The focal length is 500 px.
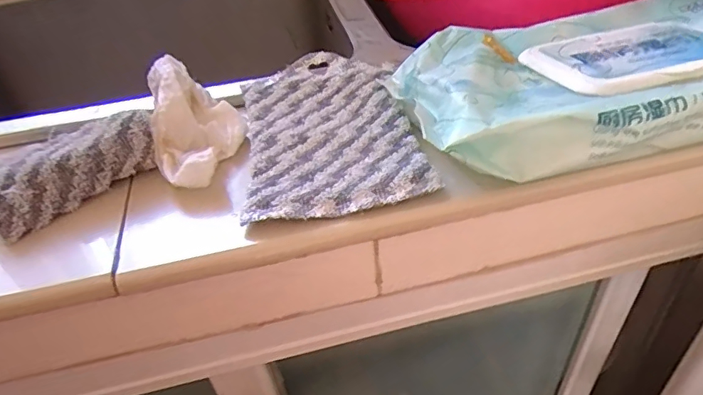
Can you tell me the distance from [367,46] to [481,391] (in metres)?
0.403

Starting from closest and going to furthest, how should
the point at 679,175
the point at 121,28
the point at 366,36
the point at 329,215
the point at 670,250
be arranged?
the point at 329,215
the point at 679,175
the point at 670,250
the point at 366,36
the point at 121,28

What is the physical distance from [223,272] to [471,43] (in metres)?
0.178

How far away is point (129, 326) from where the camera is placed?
0.235 meters

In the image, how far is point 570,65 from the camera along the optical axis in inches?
10.02

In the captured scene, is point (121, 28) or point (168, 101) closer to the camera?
point (168, 101)

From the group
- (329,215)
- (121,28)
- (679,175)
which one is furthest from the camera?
(121,28)

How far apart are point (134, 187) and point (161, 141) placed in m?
0.030

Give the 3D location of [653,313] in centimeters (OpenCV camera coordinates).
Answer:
(37.0, 14.2, 60.1)

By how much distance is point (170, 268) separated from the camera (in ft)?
0.702

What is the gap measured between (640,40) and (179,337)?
0.291 metres

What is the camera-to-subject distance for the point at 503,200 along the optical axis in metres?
0.234

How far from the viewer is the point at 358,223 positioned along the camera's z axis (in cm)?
22.4

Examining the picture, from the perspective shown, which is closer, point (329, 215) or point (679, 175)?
point (329, 215)

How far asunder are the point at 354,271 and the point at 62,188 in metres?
0.142

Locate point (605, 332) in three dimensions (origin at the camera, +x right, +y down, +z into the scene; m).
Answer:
(0.235, 0.125, 0.456)

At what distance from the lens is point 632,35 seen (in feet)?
0.917

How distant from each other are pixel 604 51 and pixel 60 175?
0.920 feet

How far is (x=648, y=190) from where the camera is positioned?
25.7cm

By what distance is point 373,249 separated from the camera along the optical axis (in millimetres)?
236

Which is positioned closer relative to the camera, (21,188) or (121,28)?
(21,188)

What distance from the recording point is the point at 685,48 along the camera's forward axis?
258 millimetres

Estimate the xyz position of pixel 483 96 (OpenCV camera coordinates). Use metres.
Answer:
(0.060, -0.046, 0.223)
